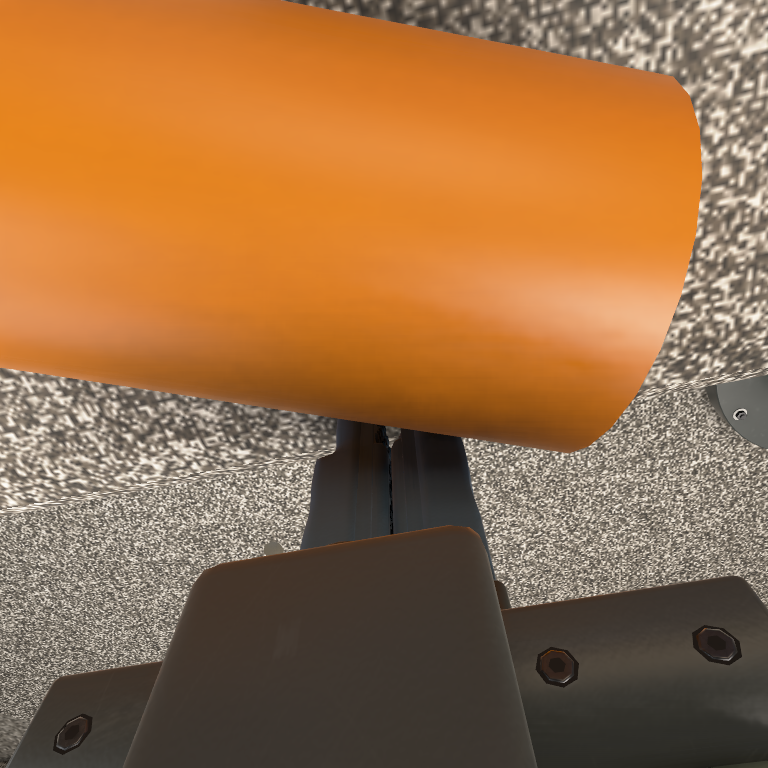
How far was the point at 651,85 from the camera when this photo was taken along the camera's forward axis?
0.07 m

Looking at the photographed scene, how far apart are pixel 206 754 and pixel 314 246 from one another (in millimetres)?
53

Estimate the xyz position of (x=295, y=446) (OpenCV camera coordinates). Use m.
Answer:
(-0.027, 0.019, 0.164)

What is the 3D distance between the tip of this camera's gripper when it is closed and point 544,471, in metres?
1.06

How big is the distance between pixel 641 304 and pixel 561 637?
0.141 feet

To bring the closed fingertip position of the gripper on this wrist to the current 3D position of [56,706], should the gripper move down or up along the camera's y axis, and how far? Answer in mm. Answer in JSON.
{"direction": "down", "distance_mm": 31}

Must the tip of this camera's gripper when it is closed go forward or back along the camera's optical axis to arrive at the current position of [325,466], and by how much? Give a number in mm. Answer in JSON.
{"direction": "back", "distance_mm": 36}

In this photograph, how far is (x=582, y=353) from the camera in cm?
7.2

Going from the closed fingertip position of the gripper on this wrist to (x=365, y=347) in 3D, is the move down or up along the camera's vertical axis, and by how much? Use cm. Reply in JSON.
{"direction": "up", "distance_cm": 1.7}

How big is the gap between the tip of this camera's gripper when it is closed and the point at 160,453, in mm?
73

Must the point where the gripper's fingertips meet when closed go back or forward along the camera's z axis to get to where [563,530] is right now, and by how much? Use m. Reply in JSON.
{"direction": "forward", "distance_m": 1.070}

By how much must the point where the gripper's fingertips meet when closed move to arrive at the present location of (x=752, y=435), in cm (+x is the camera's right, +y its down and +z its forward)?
(72.5, 8.9, 89.0)

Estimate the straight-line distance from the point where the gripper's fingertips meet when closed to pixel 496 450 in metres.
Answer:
1.00

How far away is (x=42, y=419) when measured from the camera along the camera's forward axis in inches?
6.14

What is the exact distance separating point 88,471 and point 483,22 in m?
0.16

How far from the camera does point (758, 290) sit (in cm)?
13.8

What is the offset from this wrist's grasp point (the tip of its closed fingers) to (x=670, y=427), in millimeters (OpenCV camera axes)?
(587, 77, 935)

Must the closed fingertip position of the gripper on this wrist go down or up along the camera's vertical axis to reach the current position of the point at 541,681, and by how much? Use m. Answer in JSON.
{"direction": "down", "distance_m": 0.021}

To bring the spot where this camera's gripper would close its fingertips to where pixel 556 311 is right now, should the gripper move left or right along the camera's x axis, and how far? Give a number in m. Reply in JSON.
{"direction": "right", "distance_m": 0.019}

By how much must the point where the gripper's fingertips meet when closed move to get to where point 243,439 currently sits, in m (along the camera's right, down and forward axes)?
(-0.046, 0.004, 0.003)
